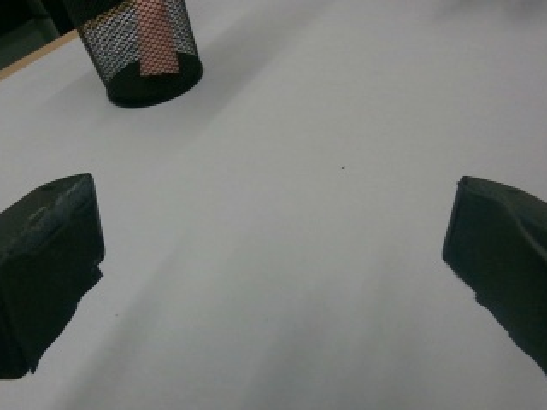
Q1. The spot at pixel (211, 209): how much farther than the spot at pixel (293, 310)?
A1. 4.6 cm

Q2. The spot at pixel (163, 29): how much farther than the spot at pixel (137, 333)?
A2. 11.1 cm

Q3. The brush handle seen at (154, 33): how much farther than the spot at pixel (58, 269)?
A3. 18.5 cm

Q4. How far from the brush handle seen at (154, 33) is the spot at pixel (293, 310)?
A4. 21.8 cm

